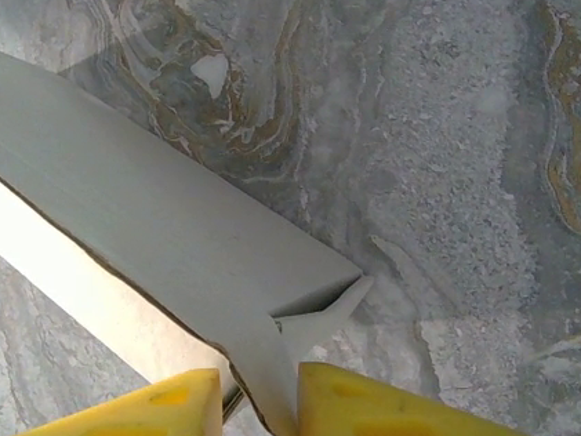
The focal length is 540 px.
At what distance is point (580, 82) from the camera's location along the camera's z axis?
0.704 feet

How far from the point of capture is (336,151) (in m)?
0.241

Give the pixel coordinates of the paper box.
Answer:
(130, 214)

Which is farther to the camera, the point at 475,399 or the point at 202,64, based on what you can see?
the point at 202,64

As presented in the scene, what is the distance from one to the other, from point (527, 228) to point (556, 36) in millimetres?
77

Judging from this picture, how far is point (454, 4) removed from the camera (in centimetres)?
22.7

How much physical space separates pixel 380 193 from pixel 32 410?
0.710 ft

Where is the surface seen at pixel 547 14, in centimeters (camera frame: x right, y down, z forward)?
(10.3, -8.2, 21.8)

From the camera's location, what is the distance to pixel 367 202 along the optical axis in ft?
0.778

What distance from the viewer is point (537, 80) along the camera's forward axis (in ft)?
0.718

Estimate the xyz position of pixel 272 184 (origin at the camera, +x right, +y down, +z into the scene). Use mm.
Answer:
(-9, -16, 249)

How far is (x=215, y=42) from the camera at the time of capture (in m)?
0.258

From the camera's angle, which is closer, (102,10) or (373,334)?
(373,334)

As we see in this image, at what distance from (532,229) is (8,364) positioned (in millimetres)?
271

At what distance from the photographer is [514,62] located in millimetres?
221

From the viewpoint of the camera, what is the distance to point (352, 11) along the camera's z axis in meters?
0.239

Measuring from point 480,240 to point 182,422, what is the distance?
17.9cm

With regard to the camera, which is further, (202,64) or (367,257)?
(202,64)
